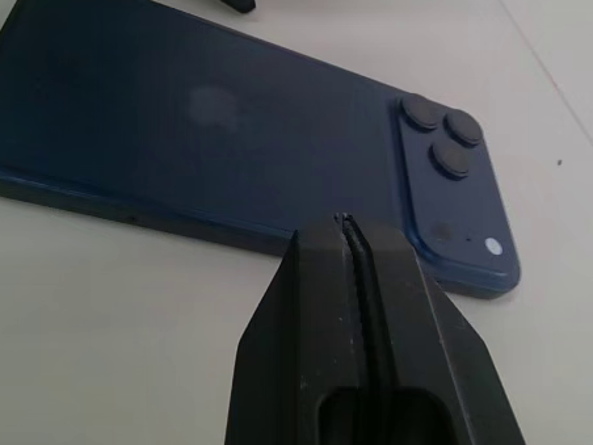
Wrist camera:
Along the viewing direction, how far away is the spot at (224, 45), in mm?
Approximately 170 mm.
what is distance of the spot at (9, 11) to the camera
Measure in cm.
The spot at (9, 11) sits about 15.2 cm away.
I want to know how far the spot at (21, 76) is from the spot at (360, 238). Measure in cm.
Best guess: 10.9 cm.
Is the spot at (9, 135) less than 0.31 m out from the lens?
yes
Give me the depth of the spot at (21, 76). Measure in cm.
13.6 cm from the camera.
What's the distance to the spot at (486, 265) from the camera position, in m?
Its depth is about 0.168 m.
